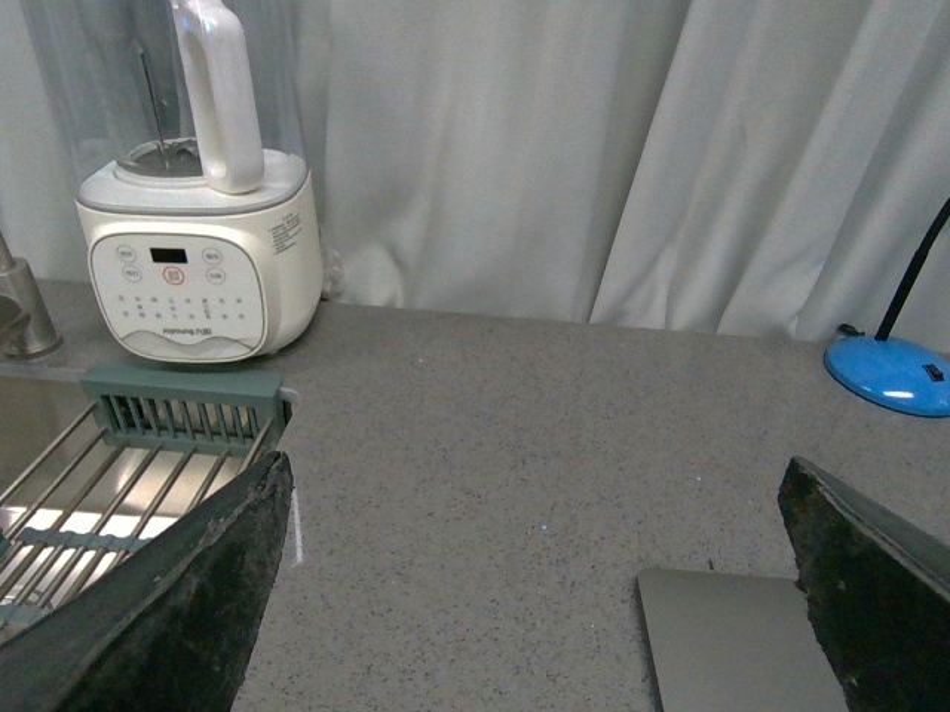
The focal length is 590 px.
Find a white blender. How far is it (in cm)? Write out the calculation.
Pixel: (201, 223)
Opposite edges: (77, 188), (299, 157)
Size in the image = sqrt((299 - 77)**2 + (188 - 157)**2) = 224 px
Real size ~ 20.0 cm
Distance from the camera = focal length * real size / size in the image = 590 * 20.0 / 224 = 52.7 cm
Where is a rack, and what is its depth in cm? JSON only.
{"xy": [112, 481], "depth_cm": 56.4}
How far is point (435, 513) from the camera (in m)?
0.457
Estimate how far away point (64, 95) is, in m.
0.496
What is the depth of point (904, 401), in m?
0.609
